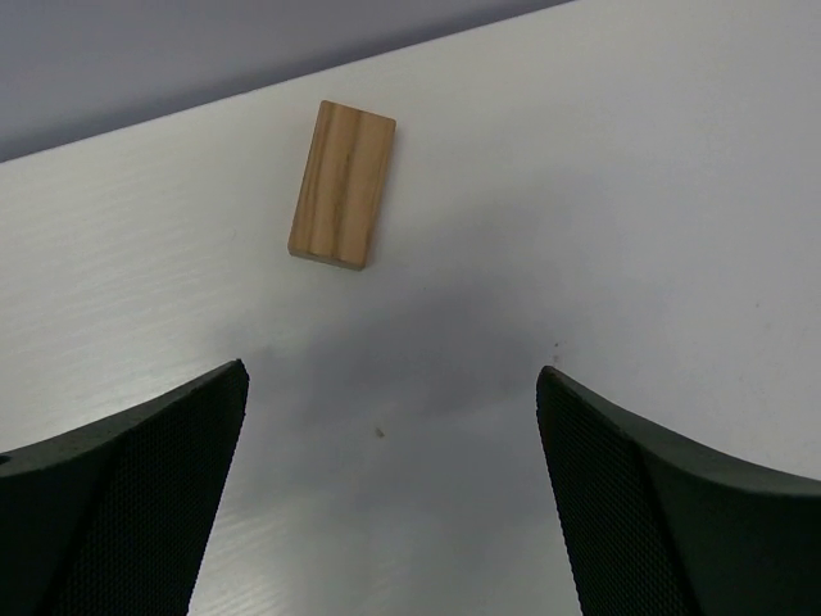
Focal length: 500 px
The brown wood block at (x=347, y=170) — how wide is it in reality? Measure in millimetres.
29 mm

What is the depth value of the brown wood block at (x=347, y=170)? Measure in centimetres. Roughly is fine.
19 cm

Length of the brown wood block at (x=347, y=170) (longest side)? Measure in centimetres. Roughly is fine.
6 cm

